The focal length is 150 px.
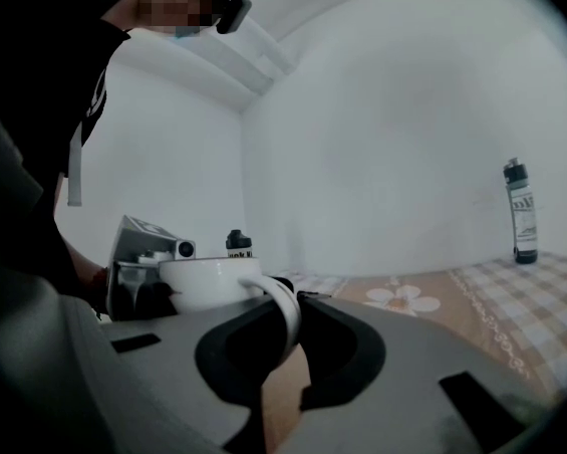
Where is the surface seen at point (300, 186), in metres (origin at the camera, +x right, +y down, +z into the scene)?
(0.073, -0.176, 0.635)

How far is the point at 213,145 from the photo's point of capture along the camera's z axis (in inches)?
31.36

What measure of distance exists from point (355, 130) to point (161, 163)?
881 mm

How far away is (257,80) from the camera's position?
0.707 m

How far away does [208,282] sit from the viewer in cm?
9.5

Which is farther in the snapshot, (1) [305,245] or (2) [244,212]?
(2) [244,212]

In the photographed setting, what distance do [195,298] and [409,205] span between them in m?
0.539

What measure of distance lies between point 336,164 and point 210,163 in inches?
27.09

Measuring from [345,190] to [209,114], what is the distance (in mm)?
969

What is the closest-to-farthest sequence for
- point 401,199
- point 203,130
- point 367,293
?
point 367,293
point 401,199
point 203,130

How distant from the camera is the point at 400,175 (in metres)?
0.383

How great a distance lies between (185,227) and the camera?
2.172 ft

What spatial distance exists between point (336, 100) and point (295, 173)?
367 millimetres

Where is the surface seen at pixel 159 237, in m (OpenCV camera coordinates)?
(-0.133, 0.013, 0.137)

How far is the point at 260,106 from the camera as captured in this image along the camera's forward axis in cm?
81.0

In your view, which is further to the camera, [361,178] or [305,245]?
[305,245]

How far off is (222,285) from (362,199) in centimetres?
50.3

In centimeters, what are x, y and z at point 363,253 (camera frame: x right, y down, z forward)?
(27.2, 9.4, 47.5)

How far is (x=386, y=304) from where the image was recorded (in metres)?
0.264

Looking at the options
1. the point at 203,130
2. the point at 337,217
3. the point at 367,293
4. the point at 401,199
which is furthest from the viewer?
the point at 203,130

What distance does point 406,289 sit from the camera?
0.963 feet

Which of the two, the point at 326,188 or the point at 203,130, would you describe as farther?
the point at 203,130

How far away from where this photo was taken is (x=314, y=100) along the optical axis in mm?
558
